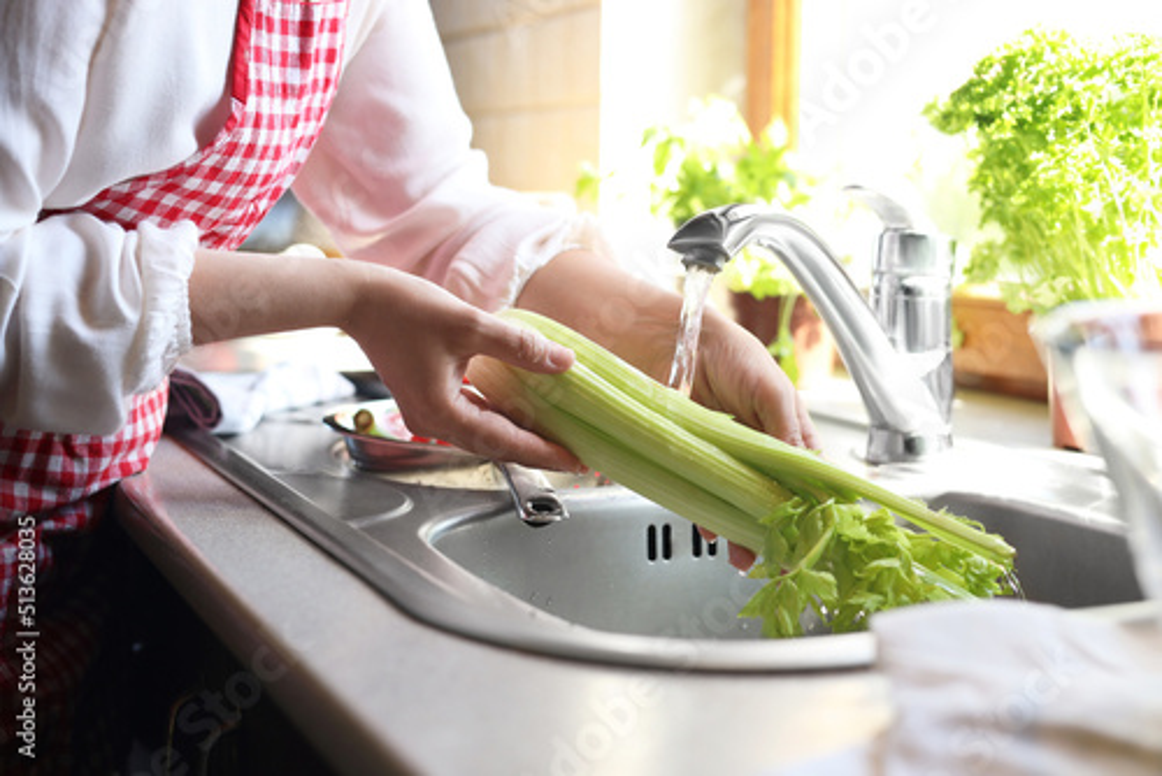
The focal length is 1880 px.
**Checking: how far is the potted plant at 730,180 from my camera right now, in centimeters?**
It's about 165.6 centimeters away.

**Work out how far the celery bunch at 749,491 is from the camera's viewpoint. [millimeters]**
Looks like 1100 millimeters.

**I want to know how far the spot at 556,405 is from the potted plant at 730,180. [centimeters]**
~55.8 centimeters

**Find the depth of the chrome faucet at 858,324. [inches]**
Estimated at 49.2 inches.

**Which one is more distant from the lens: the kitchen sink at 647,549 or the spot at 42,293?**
It's the kitchen sink at 647,549.

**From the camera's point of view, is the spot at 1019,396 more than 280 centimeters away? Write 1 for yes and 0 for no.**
0

